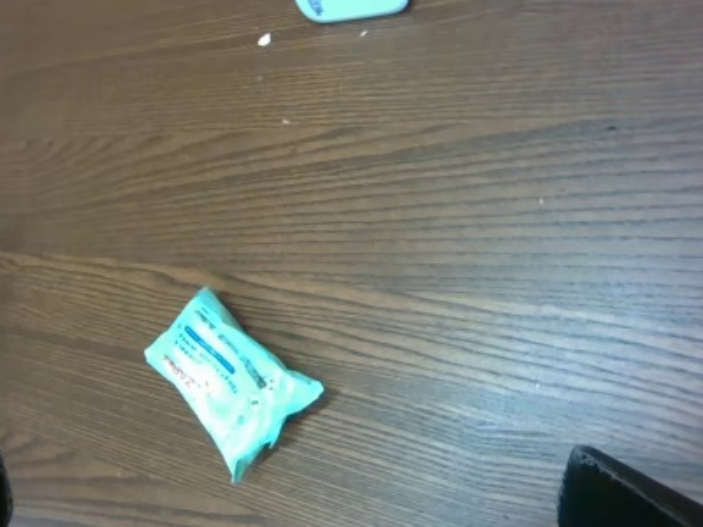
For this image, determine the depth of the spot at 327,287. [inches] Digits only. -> 16.0
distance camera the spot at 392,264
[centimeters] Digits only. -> 39.3
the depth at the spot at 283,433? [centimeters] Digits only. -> 38.8
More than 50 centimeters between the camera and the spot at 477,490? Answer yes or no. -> No
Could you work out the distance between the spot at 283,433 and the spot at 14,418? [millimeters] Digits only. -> 273
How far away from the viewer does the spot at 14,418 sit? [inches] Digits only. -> 18.8
